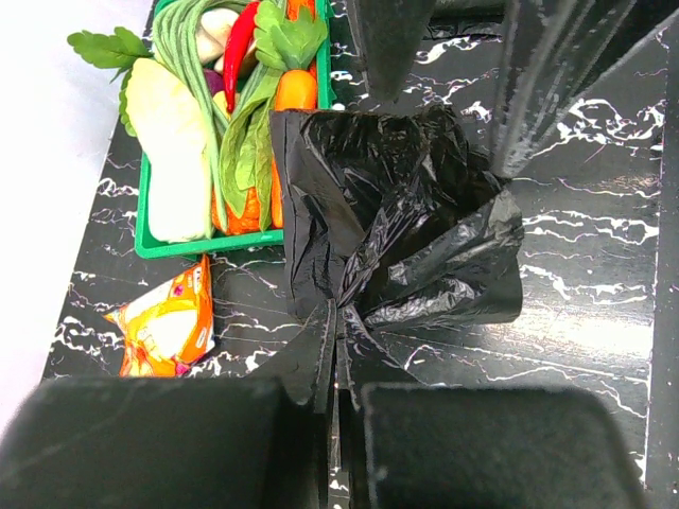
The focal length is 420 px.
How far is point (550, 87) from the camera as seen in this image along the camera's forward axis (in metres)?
0.107

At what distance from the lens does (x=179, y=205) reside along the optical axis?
1.567 feet

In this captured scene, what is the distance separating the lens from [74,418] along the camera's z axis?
3.5 centimetres

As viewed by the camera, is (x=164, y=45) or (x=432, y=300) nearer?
(x=432, y=300)

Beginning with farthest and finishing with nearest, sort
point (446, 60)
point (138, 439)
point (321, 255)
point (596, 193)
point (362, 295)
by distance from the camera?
point (446, 60) → point (596, 193) → point (321, 255) → point (362, 295) → point (138, 439)

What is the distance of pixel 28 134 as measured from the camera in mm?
517

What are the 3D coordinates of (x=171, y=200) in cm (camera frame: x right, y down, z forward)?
(-19.8, -6.7, 48.0)

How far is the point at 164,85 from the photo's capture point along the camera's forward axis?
1.491ft

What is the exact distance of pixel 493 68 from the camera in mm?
464

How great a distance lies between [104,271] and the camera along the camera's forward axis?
572mm

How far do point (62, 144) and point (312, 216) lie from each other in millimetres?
549

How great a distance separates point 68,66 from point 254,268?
384 millimetres

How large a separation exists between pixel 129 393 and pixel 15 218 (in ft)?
2.040

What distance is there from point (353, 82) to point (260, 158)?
169mm

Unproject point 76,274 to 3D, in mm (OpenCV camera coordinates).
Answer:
(-378, 23, 587)

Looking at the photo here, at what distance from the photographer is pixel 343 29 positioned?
53.8 centimetres

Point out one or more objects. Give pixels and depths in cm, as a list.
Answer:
- trash bag [403, 212]: 15.6 cm
- red chilli [243, 48]: 50.1 cm
- green tray [174, 246]: 46.7 cm

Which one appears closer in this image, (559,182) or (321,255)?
(321,255)
